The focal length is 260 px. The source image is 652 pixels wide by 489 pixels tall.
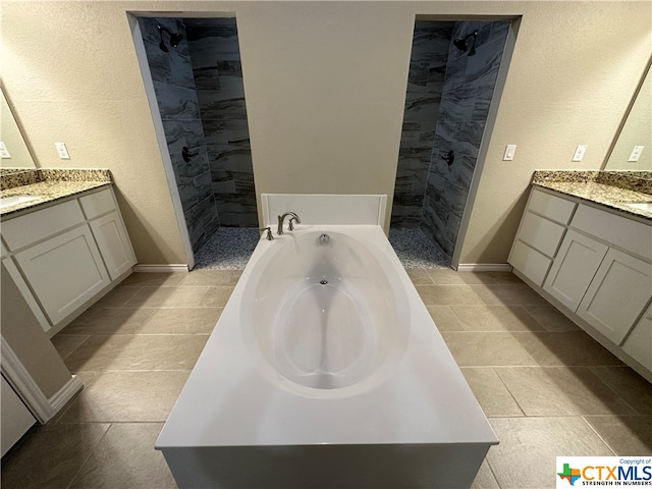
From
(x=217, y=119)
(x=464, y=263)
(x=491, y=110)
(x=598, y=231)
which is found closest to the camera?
(x=598, y=231)

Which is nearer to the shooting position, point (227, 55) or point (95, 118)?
point (95, 118)

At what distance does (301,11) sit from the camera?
157 cm

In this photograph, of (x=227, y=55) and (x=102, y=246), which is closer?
(x=102, y=246)

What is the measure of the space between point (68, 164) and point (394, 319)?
2.60 meters

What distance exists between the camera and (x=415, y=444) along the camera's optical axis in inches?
27.0

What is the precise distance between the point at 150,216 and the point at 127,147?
55 cm

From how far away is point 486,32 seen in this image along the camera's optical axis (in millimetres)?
2041

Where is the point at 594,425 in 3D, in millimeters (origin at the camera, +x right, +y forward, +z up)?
(1259, 1204, -848)

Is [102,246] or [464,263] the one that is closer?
[102,246]

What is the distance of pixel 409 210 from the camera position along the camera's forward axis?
10.9ft

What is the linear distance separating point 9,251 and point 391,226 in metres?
3.28

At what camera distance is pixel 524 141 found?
1930mm

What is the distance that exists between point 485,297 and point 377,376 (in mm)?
1625

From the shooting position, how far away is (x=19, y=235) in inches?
55.4

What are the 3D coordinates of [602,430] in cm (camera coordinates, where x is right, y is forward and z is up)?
(128, 118, -86)

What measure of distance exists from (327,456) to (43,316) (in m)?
1.91

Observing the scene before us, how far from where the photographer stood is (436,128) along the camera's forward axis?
2.91 metres

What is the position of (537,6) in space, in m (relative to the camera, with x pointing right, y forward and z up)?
(1.30, 1.58, 1.47)

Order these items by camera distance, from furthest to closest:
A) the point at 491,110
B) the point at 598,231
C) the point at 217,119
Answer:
the point at 217,119
the point at 491,110
the point at 598,231

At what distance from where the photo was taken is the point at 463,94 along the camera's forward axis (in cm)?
236

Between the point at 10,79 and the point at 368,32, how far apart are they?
2383mm

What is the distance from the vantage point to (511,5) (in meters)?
1.58
